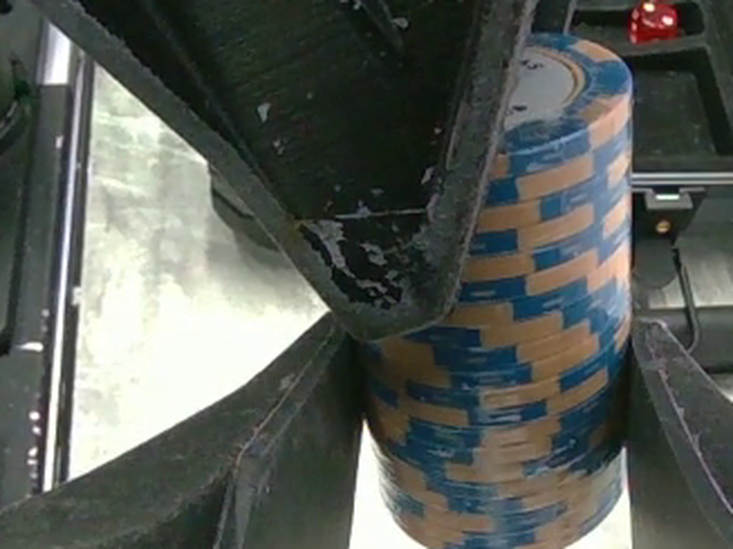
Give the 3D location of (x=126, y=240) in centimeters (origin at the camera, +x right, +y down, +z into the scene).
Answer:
(-8.7, -1.3, 38.2)

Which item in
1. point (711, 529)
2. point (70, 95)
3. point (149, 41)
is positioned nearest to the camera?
point (711, 529)

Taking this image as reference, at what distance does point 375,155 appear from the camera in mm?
97

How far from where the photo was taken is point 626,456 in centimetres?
14.0

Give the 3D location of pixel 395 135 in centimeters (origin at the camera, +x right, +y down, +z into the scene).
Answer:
(0.3, -1.4, 9.5)

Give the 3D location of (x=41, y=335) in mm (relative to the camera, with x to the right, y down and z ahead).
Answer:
(-110, 20, 361)

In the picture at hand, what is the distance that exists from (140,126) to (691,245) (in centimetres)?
22.6

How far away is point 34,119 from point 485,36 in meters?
0.35

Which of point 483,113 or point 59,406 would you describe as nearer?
point 483,113

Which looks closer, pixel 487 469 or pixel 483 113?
pixel 483 113

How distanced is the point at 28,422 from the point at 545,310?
267 mm

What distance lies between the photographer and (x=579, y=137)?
0.354ft

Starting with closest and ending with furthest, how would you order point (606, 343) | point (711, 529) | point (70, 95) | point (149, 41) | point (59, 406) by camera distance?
point (711, 529) → point (149, 41) → point (606, 343) → point (59, 406) → point (70, 95)

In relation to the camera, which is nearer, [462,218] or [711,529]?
[711,529]

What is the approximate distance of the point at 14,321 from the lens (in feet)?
1.19

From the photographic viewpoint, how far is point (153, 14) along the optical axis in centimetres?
9.3

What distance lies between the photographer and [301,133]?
0.320 ft

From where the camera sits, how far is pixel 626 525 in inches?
13.14

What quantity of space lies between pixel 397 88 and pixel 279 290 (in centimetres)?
28.5

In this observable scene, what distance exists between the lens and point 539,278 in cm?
11.4

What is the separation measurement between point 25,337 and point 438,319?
0.28 metres

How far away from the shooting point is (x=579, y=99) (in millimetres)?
114

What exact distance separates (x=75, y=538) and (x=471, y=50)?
50 millimetres
